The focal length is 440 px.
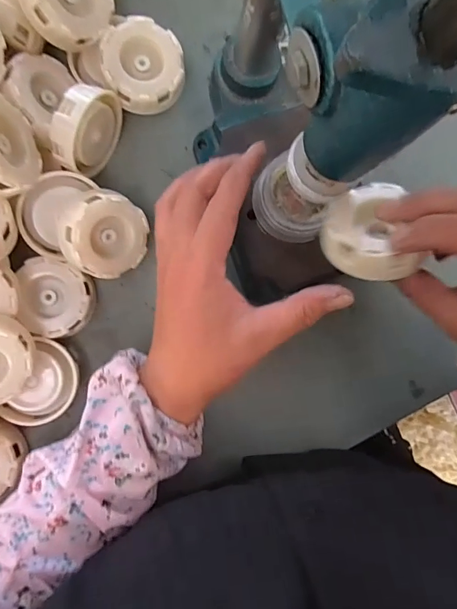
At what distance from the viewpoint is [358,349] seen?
37.1cm

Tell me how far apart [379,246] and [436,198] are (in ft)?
0.127

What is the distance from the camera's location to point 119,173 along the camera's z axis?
1.131 ft

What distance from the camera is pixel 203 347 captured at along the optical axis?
25.5cm

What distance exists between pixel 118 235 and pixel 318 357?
18.9 cm

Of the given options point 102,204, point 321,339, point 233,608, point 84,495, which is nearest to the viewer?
point 233,608

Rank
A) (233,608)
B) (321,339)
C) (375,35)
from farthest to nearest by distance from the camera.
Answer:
1. (321,339)
2. (233,608)
3. (375,35)

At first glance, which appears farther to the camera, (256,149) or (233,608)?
(256,149)

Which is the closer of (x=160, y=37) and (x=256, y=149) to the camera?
(x=256, y=149)

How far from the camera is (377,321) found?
372mm

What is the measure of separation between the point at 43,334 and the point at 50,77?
0.187 m

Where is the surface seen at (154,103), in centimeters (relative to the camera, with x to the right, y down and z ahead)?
(-5.5, -15.0, 32.5)

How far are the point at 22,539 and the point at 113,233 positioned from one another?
8.04 inches

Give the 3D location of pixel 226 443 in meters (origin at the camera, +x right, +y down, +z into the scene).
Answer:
(-0.002, 0.110, 0.347)

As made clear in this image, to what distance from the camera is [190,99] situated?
1.192 ft

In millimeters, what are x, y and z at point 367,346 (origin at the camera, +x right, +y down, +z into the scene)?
(119, 36, 372)

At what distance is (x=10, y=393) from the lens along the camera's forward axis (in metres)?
0.296

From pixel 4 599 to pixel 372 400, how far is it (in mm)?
290

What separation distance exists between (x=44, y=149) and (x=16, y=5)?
0.094m

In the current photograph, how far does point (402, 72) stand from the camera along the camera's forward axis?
5.37 inches

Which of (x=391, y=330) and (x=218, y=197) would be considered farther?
(x=391, y=330)

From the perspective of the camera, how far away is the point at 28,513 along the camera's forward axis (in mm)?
258

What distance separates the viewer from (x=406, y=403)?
37.4 cm
